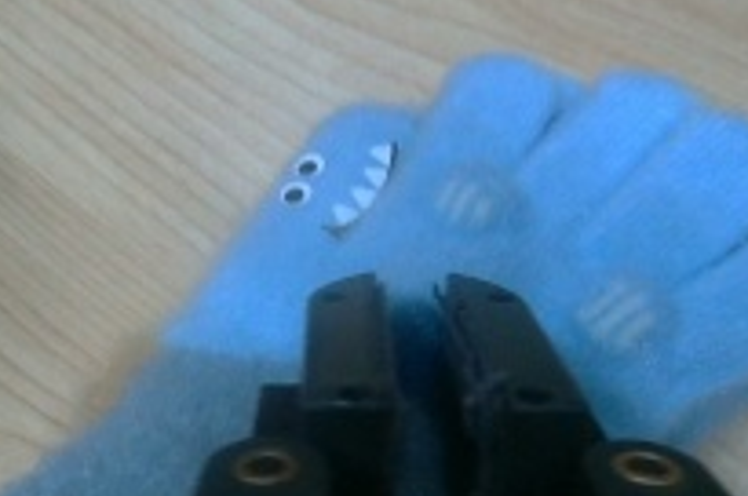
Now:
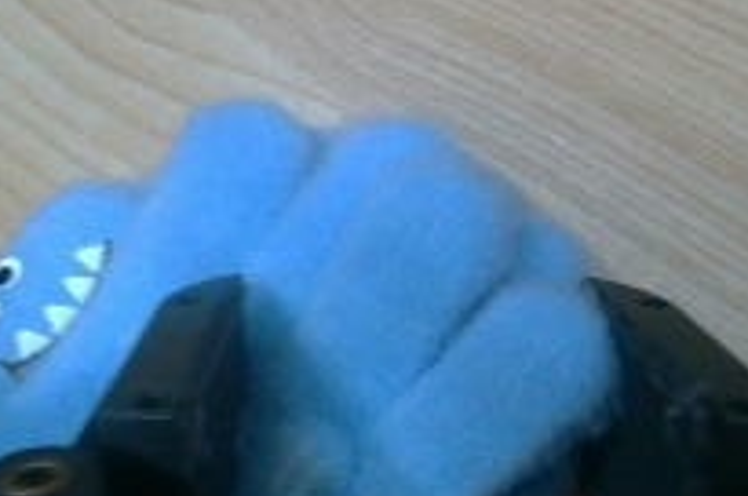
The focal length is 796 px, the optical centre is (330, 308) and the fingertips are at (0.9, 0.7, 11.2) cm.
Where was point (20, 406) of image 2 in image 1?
[346, 258]
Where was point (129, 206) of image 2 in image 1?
[408, 122]
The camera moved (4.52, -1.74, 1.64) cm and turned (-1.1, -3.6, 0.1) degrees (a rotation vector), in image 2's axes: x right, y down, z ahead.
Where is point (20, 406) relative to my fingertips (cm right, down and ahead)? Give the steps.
In image 1: (346, 258)
Lens distortion: small
With the camera's turn undone = (346, 258) rotated by (1.1, 3.6, -0.1) degrees = (396, 242)
Disparity in x = 396 - 20 = 376 px
Pixels from centre = 396 - 330 = 66 px
Depth = (focal length × move right - pixels from centre × move ahead) / disparity = (796 × 4.52 - 66 × 1.64) / 376 = (3597.92 - 108.24) / 376 = 3489.68 / 376 = 9.3 cm
Right of the camera = (x - centre x) × depth / focal length = (20 - 330) × 9.3 / 796 = -3.6 cm
Down from the camera = (y - centre y) × depth / focal length = (406 - 308) × 9.3 / 796 = 1.1 cm
From the fingertips = (right, down, depth) - fingertips = (-3.6, 1.1, 9.3) - (0.9, 0.7, 11.2) = (-4.5, 0.4, -1.9) cm
Between the fingers? maybe
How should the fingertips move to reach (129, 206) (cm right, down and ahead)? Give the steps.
In image 1: (408, 122)
Lens distortion: small
With the camera's turn undone = (408, 122) rotated by (1.1, 3.6, -0.1) degrees = (459, 104)
Disparity in x = 459 - 129 = 330 px
Pixels from centre = 459 - 330 = 129 px
Depth = (focal length × move right - pixels from centre × move ahead) / disparity = (796 × 4.52 - 129 × 1.64) / 330 = (3597.92 - 211.56) / 330 = 3386.36 / 330 = 10.3 cm
Right of the camera = (x - centre x) × depth / focal length = (129 - 330) × 10.3 / 796 = -2.6 cm
Down from the camera = (y - centre y) × depth / focal length = (206 - 308) × 10.3 / 796 = -1.3 cm
From the fingertips = (right, down, depth) - fingertips = (-2.6, -1.3, 10.3) - (0.9, 0.7, 11.2) = (-3.5, -2.0, -0.9) cm
Between the fingers? no
